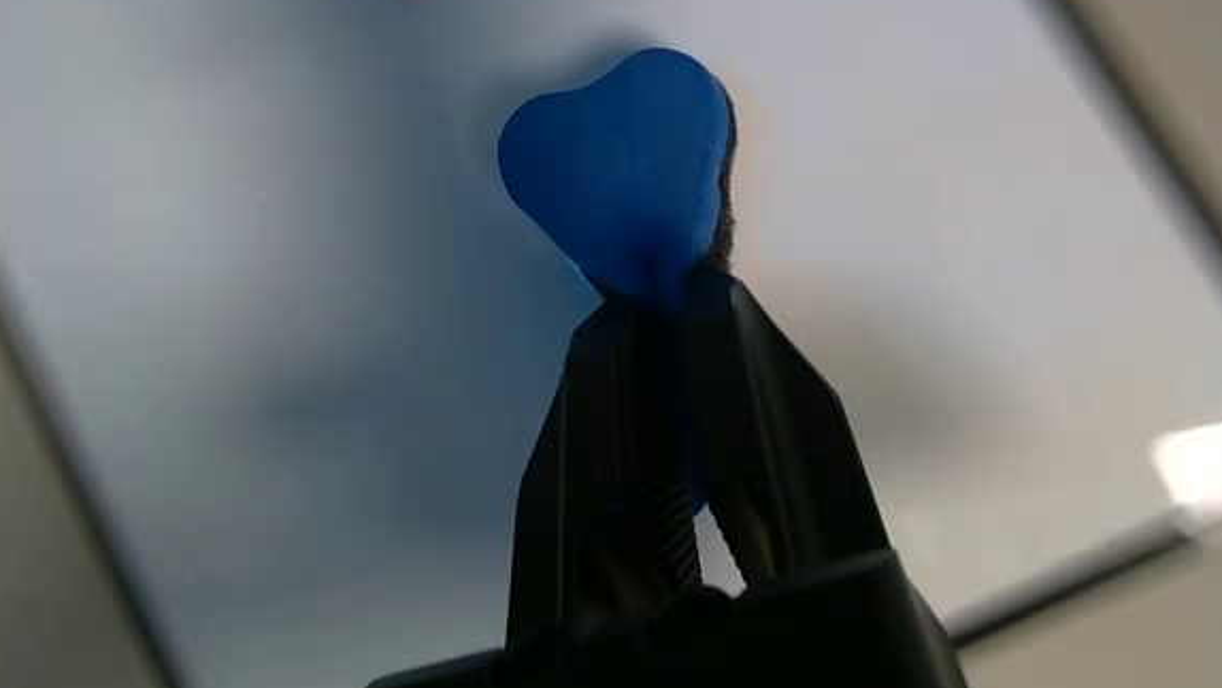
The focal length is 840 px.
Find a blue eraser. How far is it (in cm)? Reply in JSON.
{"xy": [626, 171], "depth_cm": 13.6}
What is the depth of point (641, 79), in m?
0.14
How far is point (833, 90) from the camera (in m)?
0.17
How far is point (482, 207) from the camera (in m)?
0.18
